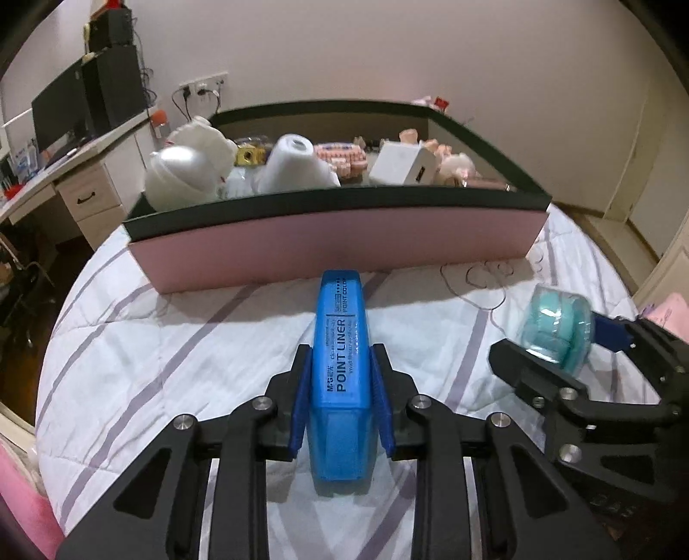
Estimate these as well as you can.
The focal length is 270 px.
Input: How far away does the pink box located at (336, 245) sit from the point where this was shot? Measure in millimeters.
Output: 144 mm
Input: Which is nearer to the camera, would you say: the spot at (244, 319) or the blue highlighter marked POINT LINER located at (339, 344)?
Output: the blue highlighter marked POINT LINER located at (339, 344)
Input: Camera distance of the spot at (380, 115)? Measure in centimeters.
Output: 28.5 cm
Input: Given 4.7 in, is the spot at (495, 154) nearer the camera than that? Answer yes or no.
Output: no
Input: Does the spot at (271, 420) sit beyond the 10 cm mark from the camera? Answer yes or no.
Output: no
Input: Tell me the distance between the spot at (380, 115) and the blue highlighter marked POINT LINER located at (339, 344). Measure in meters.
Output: 0.300 m
